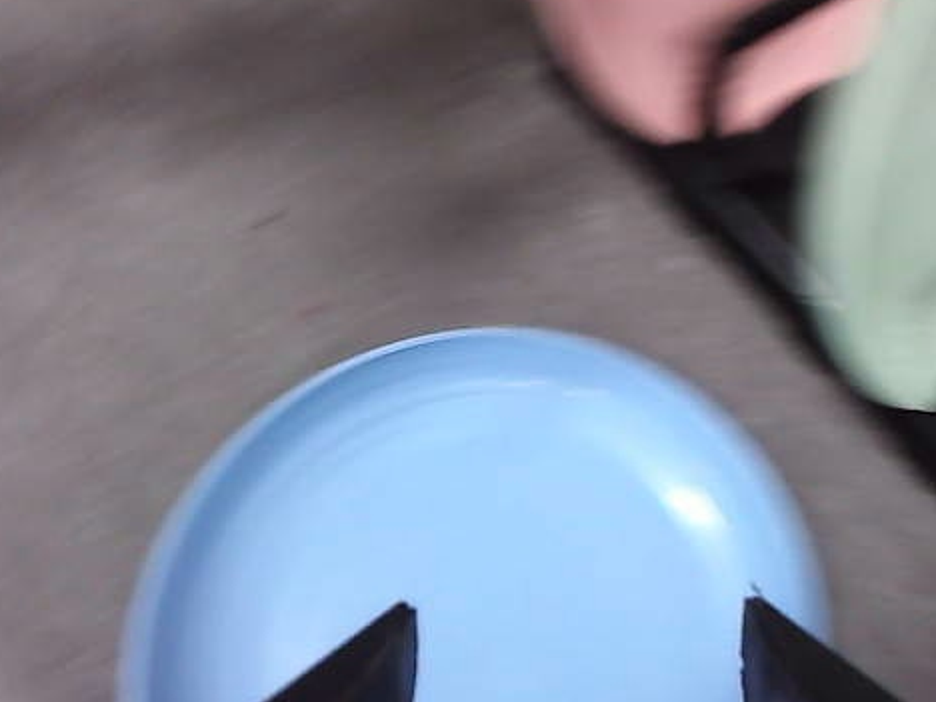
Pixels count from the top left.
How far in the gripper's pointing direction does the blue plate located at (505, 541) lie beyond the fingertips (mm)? 158 mm
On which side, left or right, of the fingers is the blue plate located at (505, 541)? left
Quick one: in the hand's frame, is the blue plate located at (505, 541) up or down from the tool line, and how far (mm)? down by 74 mm
